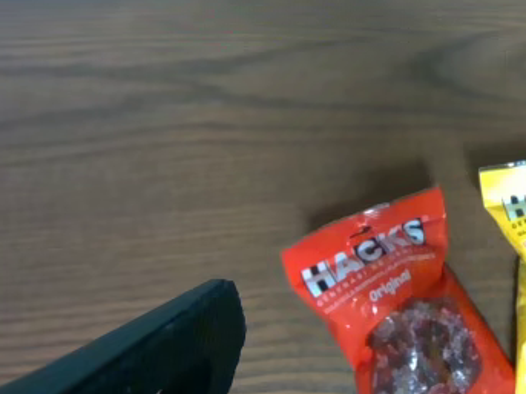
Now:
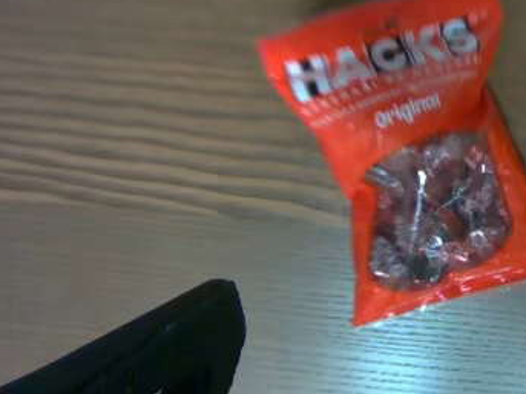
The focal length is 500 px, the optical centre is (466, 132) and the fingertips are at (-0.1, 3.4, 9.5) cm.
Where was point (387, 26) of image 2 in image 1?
[365, 231]
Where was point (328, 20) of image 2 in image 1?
[324, 233]
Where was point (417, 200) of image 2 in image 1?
[408, 354]
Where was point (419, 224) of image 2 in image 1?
[413, 373]
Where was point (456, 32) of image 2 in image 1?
[412, 226]
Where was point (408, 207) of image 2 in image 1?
[402, 361]
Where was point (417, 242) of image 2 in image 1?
[413, 389]
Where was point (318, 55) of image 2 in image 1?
[321, 261]
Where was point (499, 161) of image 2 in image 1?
[467, 319]
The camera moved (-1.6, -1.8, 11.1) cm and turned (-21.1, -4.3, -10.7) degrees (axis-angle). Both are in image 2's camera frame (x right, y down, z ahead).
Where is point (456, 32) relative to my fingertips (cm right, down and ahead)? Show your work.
In image 1: (412, 226)
Lens distortion: small
With the camera's turn undone = (412, 226) rotated by (21.1, 4.3, 10.7) degrees = (451, 33)
Shift in x = 451 - 456 = -5 px, too small to triangulate
Depth by eye ≈ 22.9 cm
Right of the camera = (x - centre x) * depth / focal length = (456 - 466) * 22.9 / 500 = -0.5 cm
Down from the camera = (y - centre y) * depth / focal length = (32 - 132) * 22.9 / 500 = -4.6 cm
From the fingertips = (right, down, depth) - fingertips = (-0.5, -4.6, 22.9) - (-0.1, 3.4, 9.5) = (-0.4, -8.0, 13.4) cm
If I closed now, would that point be between the fingertips? no
